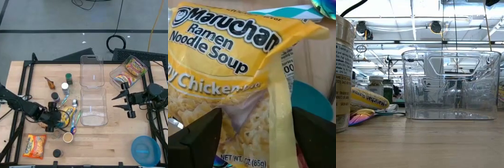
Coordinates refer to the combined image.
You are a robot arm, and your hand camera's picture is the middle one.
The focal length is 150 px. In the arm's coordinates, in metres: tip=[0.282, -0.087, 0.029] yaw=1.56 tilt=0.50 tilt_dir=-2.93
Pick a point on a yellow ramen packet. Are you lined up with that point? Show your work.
Yellow ramen packet: pixel (231, 84)
Going straight down, the gripper lands at: (255, 111)
Error right in the image ≈ -0.014 m
Error up in the image ≈ 0.018 m
Image right, in the arm's axes = (cos(yaw), sin(yaw)) = (cos(1.56), sin(1.56)) = (0.011, 1.000)
Image up, in the arm's axes = (-sin(yaw), cos(yaw)) = (-1.000, 0.011)
Move = error right × image right + error up × image up = -0.014 × (0.011, 1.000) + 0.018 × (-1.000, 0.011) = (-0.018, -0.014) m
Target = tip + move = (0.282, -0.087) + (-0.018, -0.014) = (0.264, -0.101) m
Length of the move = √((-0.018)² + (-0.014)²) = 0.023 m
Lined up (within 0.02 m)? 0.023 ≥ 0.02, so no
